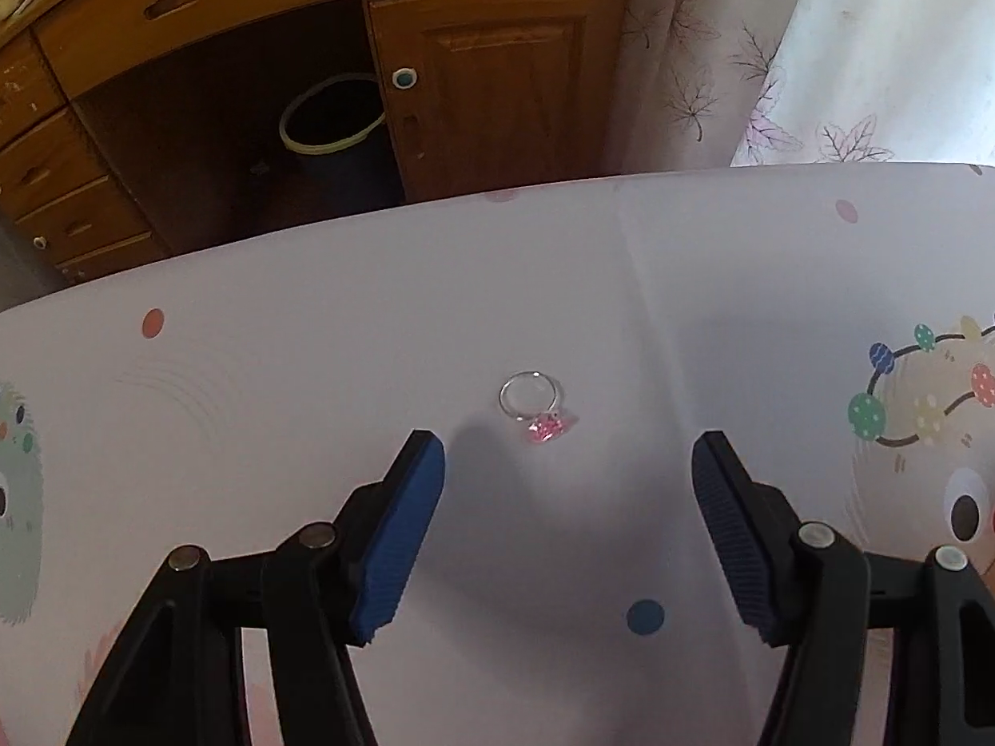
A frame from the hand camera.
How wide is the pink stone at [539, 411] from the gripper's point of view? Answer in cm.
1.7 cm
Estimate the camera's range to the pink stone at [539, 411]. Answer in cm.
14.0 cm
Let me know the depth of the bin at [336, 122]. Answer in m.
0.837 m
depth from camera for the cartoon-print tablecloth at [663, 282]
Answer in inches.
6.5 in
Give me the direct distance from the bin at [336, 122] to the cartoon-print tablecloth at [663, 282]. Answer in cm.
89.9 cm
